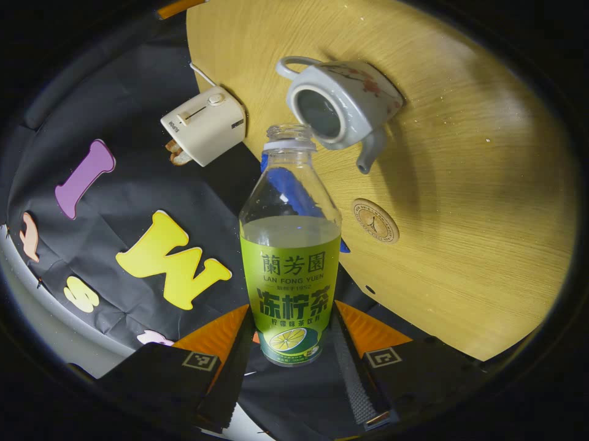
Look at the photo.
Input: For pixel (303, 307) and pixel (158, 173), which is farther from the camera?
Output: pixel (158, 173)
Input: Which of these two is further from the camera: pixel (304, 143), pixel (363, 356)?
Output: pixel (304, 143)
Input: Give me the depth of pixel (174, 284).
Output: roughly 21.6 inches
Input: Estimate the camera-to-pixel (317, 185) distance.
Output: roughly 4.0 inches
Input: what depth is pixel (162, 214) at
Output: roughly 19.1 inches
